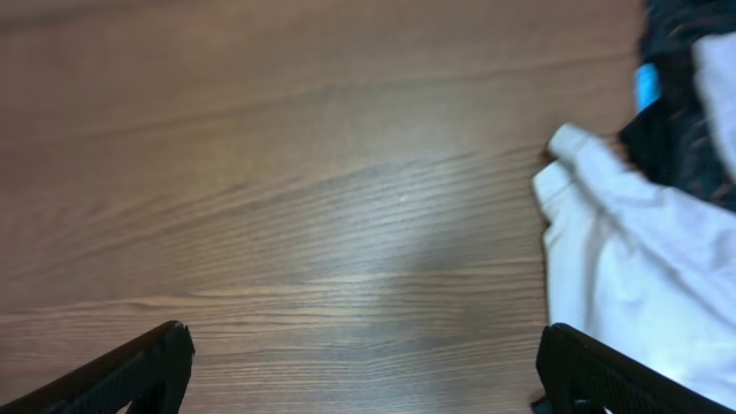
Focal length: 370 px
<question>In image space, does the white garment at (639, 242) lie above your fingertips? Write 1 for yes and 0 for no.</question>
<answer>1</answer>
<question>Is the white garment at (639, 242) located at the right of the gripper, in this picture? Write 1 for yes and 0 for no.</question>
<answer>1</answer>
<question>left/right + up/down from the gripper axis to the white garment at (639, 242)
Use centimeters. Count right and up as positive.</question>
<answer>24.8, -9.8</answer>
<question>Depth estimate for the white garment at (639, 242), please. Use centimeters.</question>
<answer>33.5</answer>
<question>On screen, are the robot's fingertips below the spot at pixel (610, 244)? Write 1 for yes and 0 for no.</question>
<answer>1</answer>
